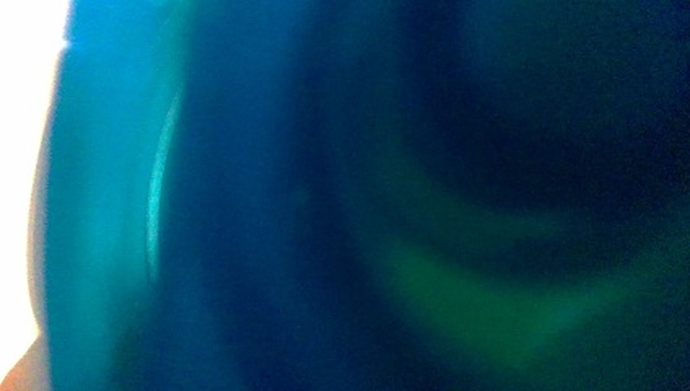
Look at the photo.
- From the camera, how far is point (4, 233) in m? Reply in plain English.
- Around 0.194 m.
